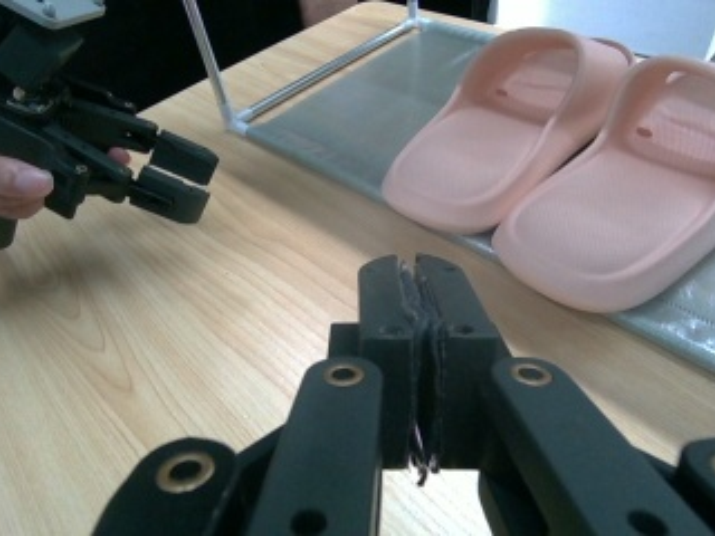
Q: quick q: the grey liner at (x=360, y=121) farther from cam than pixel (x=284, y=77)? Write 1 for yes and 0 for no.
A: 0
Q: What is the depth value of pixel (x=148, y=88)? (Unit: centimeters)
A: 121.7 cm
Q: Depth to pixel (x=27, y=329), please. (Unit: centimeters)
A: 31.3 cm
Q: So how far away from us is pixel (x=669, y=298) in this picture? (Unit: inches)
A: 10.2 in
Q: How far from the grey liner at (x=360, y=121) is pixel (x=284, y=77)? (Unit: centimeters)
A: 13.6 cm
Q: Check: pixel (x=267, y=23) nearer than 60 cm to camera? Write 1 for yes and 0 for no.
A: 0
